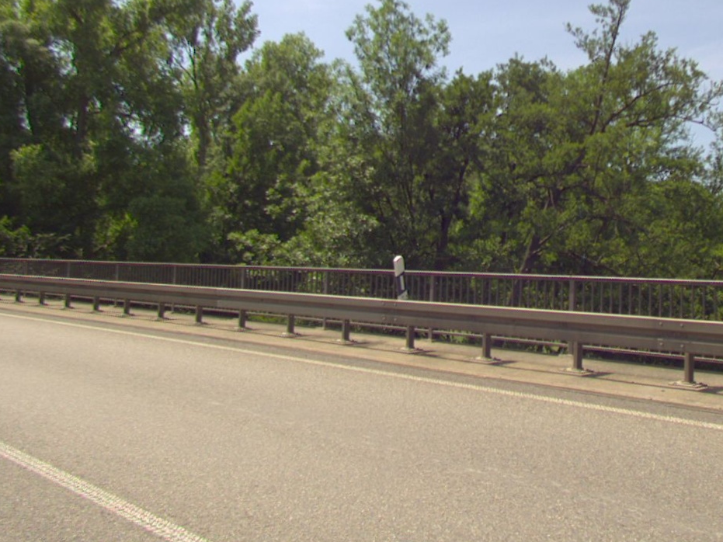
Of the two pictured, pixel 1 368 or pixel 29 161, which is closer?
pixel 1 368

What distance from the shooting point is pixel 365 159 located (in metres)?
28.9

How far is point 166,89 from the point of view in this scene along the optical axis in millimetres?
62064

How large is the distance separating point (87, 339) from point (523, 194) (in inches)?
760

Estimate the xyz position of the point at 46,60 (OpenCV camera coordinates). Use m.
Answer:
(-22.86, -15.23, 60.66)

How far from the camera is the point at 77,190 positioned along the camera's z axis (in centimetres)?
5903

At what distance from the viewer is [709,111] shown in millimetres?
24373

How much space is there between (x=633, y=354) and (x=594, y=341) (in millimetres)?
1344

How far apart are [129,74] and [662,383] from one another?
4564 cm

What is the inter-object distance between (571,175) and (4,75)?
4612 centimetres

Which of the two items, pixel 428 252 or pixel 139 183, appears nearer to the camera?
pixel 428 252

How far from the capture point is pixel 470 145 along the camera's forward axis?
2745 cm

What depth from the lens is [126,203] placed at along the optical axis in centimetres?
5790

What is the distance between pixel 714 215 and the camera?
5239 centimetres

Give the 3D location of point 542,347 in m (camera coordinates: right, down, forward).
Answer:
(2.31, 0.95, 9.68)

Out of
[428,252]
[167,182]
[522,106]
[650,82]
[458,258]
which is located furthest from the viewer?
[167,182]

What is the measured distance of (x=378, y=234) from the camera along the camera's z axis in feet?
93.3

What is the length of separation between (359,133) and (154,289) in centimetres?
1317

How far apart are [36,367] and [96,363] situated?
711mm

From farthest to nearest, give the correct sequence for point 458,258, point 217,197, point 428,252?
point 217,197
point 458,258
point 428,252

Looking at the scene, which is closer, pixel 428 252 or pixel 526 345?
pixel 526 345

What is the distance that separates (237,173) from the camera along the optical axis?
71.8 meters

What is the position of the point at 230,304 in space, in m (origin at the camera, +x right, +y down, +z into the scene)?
(-2.05, 0.51, 12.97)
